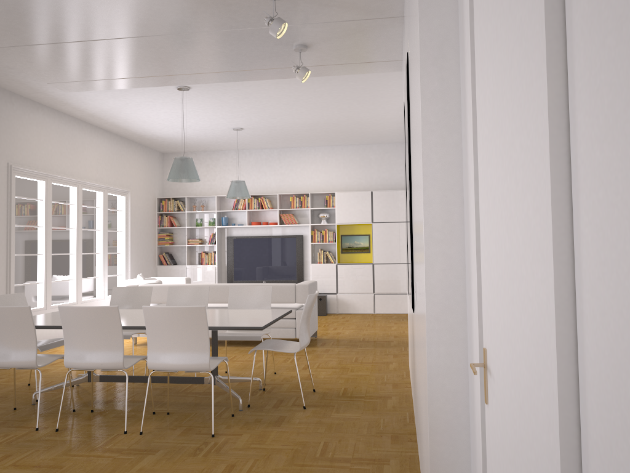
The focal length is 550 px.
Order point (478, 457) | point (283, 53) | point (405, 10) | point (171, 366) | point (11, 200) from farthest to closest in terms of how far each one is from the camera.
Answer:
point (11, 200)
point (283, 53)
point (405, 10)
point (171, 366)
point (478, 457)

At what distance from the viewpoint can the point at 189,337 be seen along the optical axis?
3.92 meters

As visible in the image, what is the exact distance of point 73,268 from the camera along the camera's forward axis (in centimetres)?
876

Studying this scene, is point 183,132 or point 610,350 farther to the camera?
point 183,132

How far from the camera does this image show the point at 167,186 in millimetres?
12114

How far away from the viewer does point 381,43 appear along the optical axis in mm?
5361

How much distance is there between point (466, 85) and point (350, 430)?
2.77 m

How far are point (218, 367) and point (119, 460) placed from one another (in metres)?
2.69

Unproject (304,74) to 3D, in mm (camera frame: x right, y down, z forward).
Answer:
(-105, -1473, 5330)

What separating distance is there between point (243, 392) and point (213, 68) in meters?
3.45

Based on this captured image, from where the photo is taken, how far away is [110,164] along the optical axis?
389 inches

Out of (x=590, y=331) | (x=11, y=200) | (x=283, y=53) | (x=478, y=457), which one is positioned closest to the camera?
(x=590, y=331)

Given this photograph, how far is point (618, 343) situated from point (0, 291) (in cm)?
781

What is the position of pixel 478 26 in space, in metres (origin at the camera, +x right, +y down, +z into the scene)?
(0.48, -0.58, 1.60)

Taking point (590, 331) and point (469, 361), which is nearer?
point (590, 331)

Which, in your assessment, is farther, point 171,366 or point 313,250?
point 313,250

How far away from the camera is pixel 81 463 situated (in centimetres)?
341

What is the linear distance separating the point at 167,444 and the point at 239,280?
312 inches

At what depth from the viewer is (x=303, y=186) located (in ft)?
38.3

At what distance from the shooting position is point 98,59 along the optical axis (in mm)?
5684

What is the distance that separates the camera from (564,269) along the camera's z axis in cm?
86

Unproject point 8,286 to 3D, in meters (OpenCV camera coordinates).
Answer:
(-4.04, 0.80, 7.19)

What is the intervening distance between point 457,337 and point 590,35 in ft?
5.33
